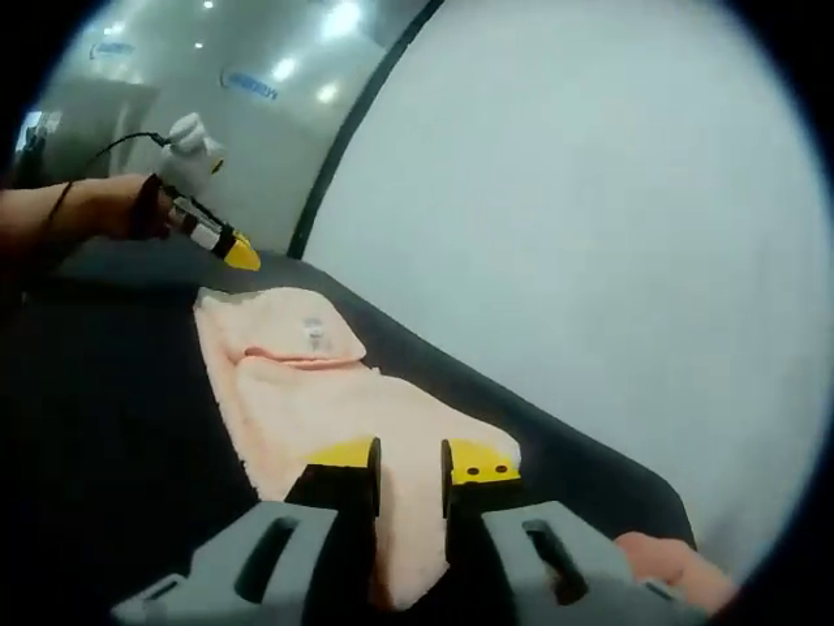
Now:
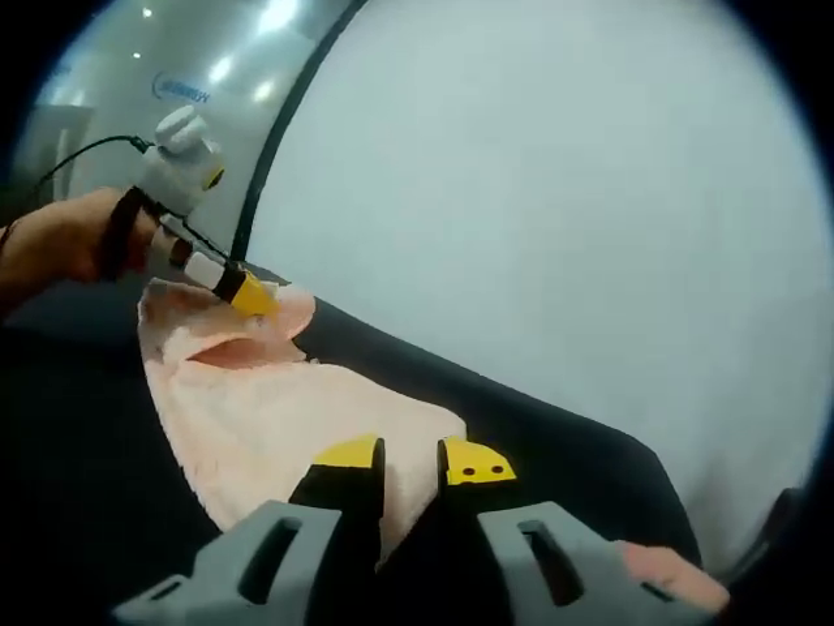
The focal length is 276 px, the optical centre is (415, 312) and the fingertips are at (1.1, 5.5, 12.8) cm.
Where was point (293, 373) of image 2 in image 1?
[357, 380]
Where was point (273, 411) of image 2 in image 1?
[332, 409]
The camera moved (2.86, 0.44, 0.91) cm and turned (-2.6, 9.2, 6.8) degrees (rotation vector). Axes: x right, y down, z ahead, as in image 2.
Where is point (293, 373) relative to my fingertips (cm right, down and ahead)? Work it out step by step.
In image 1: (357, 380)
Lens distortion: too large to triangulate
Estimated depth ≈ 19.2 cm
Right of the camera ≈ -9.3 cm
Down from the camera ≈ 4.7 cm
Offset = (right, down, depth) - fingertips = (-9.3, 4.7, 19.2) - (1.1, 5.5, 12.8) = (-10.4, -0.8, 6.4) cm
Would the fingertips close on that exact spot? no
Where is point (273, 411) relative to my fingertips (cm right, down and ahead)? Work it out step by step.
In image 1: (332, 409)
Lens distortion: too large to triangulate
Estimated depth ≈ 14.5 cm
Right of the camera ≈ -8.7 cm
Down from the camera ≈ 6.1 cm
Offset = (right, down, depth) - fingertips = (-8.7, 6.1, 14.5) - (1.1, 5.5, 12.8) = (-9.8, 0.6, 1.7) cm
Would the fingertips close on that exact spot? no
